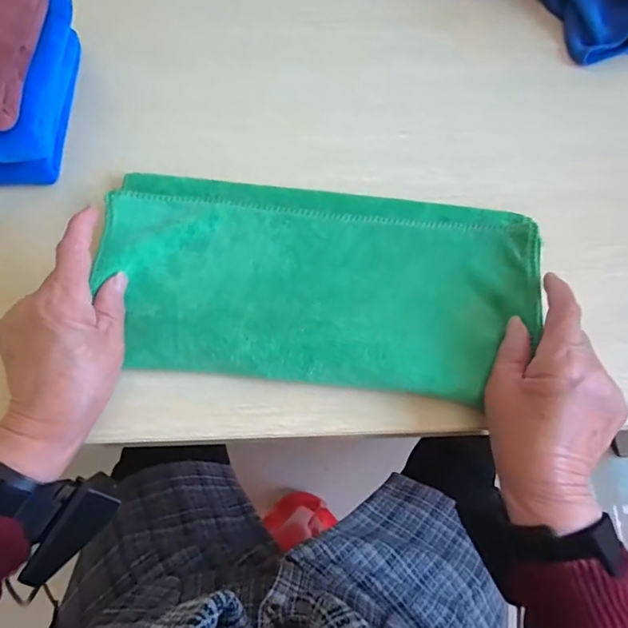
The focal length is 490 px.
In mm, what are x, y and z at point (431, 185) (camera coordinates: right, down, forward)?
(104, -113, 429)

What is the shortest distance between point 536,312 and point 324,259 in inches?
6.25

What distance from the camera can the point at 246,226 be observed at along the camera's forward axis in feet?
1.258

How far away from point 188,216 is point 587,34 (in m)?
0.437

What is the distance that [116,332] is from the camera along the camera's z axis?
328 millimetres

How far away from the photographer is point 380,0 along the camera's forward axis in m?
0.507

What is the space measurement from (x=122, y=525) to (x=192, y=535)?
0.247 feet

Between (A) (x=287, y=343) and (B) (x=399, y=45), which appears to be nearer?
(A) (x=287, y=343)

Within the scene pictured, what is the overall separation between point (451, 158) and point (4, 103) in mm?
356

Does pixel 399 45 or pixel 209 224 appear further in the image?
pixel 399 45

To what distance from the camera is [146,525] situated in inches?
19.98

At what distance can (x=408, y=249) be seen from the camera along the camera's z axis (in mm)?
378

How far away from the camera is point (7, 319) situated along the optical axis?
0.310 m

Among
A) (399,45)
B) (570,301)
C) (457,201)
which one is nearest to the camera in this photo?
(570,301)

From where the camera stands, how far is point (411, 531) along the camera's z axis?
20.62 inches

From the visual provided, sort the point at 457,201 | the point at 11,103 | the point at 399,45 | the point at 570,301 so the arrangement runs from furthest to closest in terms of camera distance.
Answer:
the point at 399,45
the point at 457,201
the point at 11,103
the point at 570,301

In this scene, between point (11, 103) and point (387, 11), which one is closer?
point (11, 103)

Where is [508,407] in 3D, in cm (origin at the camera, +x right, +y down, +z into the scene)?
(12.3, 5.9, 30.8)

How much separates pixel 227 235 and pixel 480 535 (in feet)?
0.932

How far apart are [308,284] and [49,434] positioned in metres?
0.194

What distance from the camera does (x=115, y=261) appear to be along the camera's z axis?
355 millimetres

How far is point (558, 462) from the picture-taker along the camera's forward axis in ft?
0.950

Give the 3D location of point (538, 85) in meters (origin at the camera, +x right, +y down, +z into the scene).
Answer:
(0.217, -0.221, 0.468)
